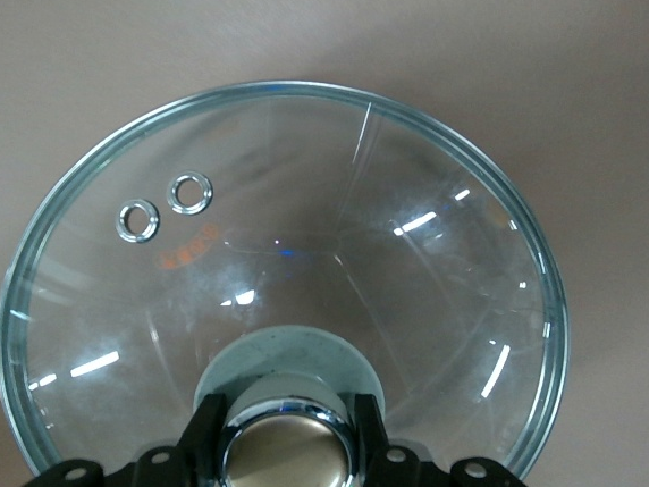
Operator: Find the depth of point (489, 470).
Robot: approx. 4.2 inches
Operator: How far apart are point (219, 332) and point (280, 106) in real space, point to point?
Robot: approx. 4.4 inches
Operator: Please tell me the depth of point (406, 441) as seen from the camera.
Robot: approx. 8.5 inches
Operator: Say the depth of point (488, 451).
Robot: approx. 8.1 inches
Operator: How far away does point (219, 332) sit from the point where this was shot?
Robot: approx. 8.5 inches
Operator: For the log: distance between point (283, 9) and point (286, 82)?
Robot: approx. 2.7 inches
Operator: camera to point (280, 106) distance pls
Robot: approx. 7.3 inches
Operator: What is the distance between the camera and point (283, 9)?
Robot: approx. 8.2 inches
